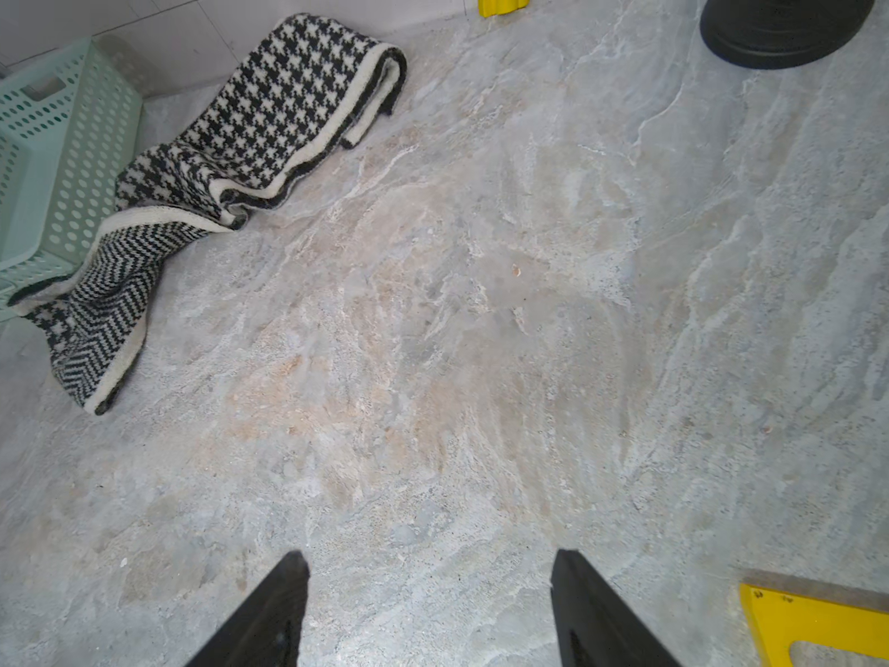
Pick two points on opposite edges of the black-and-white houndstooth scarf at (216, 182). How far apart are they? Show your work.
Real span: about 51.4 cm
Opposite edges: (50, 357), (359, 34)
Apparent span = sqrt((359 - 50)^2 + (357 - 34)^2) = 447 px
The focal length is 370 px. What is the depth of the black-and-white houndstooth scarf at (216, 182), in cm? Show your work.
Distance = focal length * real span / apparent span = 370 * 51.4 / 447 = 42.5 cm
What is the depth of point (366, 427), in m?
0.33
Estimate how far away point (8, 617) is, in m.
0.37
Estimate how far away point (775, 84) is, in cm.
31.3
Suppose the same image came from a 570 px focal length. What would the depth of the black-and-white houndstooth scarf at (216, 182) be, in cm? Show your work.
Distance = focal length * real span / apparent span = 570 * 51.4 / 447 = 65.5 cm
